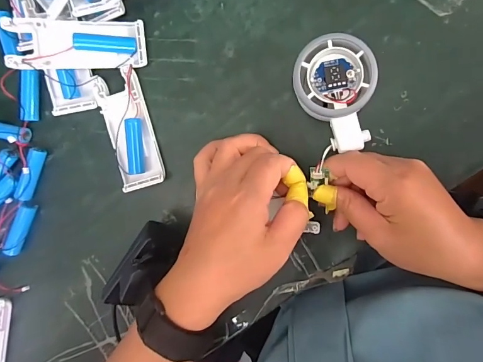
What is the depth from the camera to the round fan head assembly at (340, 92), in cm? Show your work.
Edge pixels: (338, 33), (338, 152)
Real span across the line of sight: about 9.3 cm
Span in the image = 152 - 33 = 119 px
Focal length: about 360 px
Depth = focal length * real span / span in the image = 360 * 9.3 / 119 = 28.1 cm
